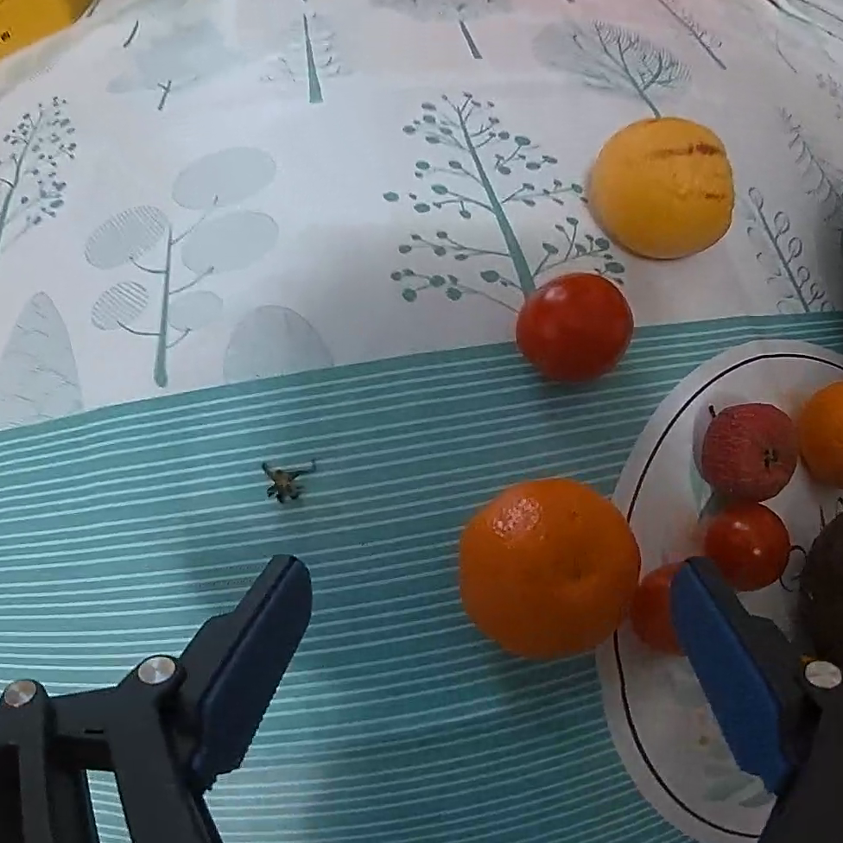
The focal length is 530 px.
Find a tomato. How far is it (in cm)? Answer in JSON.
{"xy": [574, 326], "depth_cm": 14.8}
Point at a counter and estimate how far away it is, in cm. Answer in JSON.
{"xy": [142, 184], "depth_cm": 17.1}
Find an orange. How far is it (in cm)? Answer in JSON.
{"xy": [548, 568], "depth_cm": 11.5}
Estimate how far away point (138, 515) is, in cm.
13.5
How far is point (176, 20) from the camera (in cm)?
21.2
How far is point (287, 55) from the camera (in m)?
0.206
